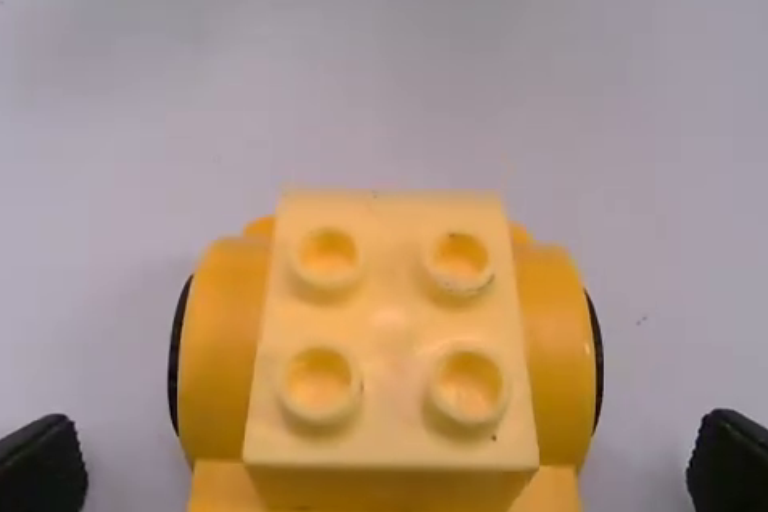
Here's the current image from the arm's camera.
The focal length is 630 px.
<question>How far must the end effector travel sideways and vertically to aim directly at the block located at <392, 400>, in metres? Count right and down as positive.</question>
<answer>(0.000, -0.024)</answer>
